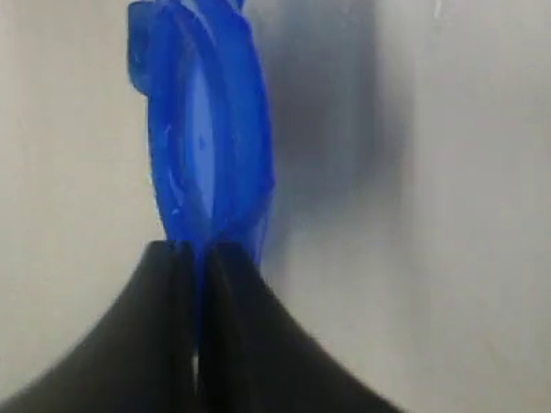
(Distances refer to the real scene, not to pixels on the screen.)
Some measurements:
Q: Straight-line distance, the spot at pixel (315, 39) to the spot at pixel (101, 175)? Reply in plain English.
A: Roughly 11.1 cm in a straight line.
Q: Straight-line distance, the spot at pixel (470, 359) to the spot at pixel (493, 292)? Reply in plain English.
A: Roughly 2.2 cm in a straight line.
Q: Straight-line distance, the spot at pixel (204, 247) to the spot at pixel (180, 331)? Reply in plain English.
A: Roughly 4.1 cm in a straight line.
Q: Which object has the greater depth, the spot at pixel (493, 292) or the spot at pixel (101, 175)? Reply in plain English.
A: The more distant is the spot at pixel (101, 175).
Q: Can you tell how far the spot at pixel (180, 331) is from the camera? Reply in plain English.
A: It's about 8.7 cm away.
